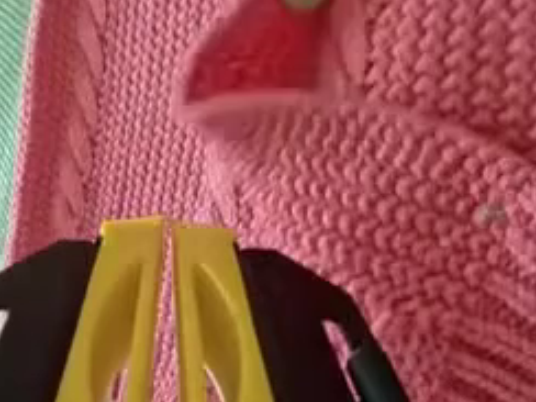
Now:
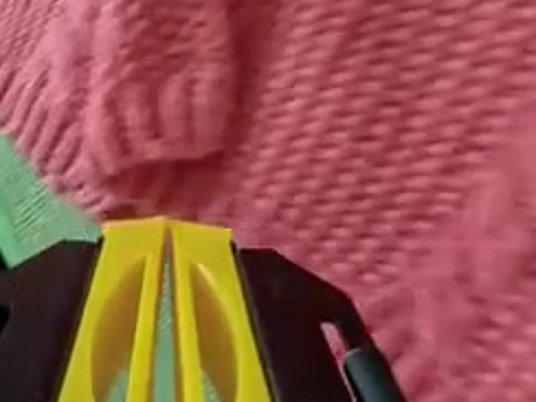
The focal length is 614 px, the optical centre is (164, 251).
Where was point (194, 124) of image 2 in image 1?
out of view
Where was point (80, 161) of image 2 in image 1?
out of view
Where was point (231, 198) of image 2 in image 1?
out of view
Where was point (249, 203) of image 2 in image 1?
out of view
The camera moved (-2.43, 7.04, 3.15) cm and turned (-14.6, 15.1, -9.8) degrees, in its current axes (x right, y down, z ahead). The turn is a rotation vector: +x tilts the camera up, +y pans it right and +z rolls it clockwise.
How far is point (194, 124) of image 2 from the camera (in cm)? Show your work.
In image 1: out of view, so can't triangulate
Depth ~ 22.0 cm
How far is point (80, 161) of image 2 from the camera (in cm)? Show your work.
In image 1: out of view, so can't triangulate
Depth ~ 26.3 cm
